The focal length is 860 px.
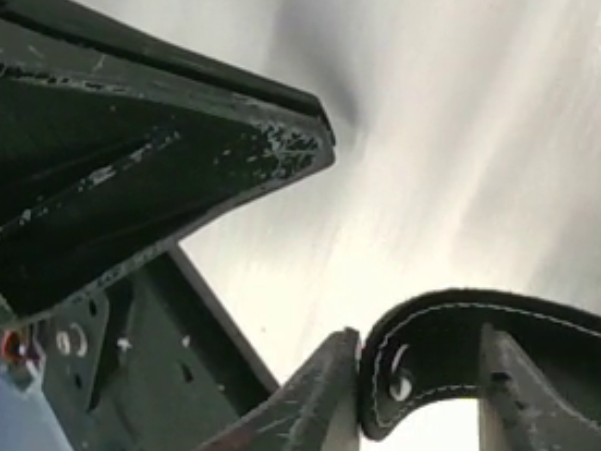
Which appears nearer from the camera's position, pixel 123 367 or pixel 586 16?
pixel 586 16

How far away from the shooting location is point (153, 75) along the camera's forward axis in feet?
0.597

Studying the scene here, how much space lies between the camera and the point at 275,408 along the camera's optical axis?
107 millimetres

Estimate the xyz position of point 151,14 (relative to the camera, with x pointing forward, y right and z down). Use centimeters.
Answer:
(28.1, -4.6, -6.7)

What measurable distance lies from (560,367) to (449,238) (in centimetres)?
6.2

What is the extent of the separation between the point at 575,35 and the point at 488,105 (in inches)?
1.01

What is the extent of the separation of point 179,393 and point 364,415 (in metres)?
0.181

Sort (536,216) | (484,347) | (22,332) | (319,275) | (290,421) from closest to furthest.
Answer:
(290,421) < (484,347) < (536,216) < (319,275) < (22,332)

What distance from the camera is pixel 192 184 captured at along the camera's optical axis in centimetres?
19.7

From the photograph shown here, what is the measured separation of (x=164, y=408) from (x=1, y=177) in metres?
0.147

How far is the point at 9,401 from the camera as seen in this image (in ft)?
1.476

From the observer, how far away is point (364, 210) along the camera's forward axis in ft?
0.690

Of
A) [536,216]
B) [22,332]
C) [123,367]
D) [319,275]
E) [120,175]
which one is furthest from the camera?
[22,332]

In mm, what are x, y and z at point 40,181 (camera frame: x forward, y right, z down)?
(188, -53, -9)

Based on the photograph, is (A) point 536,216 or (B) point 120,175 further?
(B) point 120,175

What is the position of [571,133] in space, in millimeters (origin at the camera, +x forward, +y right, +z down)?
(157, 51, -17)

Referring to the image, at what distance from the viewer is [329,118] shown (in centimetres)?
21.6

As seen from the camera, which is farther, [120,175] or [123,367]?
[123,367]

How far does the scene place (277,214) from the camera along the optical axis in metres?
0.242

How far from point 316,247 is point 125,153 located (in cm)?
6.2

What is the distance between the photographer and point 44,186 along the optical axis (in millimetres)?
188

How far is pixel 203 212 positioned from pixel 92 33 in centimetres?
4.5

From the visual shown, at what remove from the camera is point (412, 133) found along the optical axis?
0.192 metres
